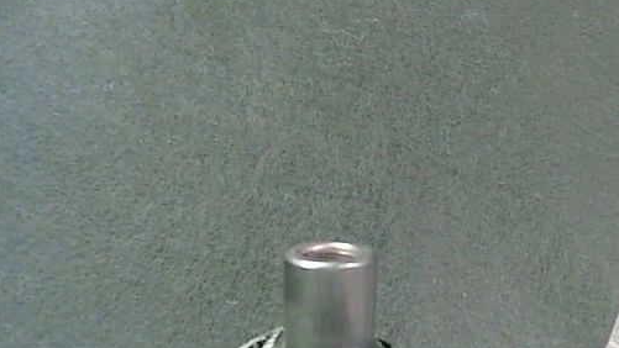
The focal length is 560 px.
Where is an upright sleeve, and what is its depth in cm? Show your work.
Location: (329, 300)
Edge pixels: (283, 335), (373, 335)
Size in the image = 373 - 283 = 90 px
Real size ~ 2.0 cm
Distance from the camera = focal length * real size / size in the image = 560 * 2.0 / 90 = 12.4 cm
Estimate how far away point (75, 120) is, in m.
0.209
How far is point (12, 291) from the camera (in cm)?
17.8
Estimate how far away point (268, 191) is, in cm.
21.3
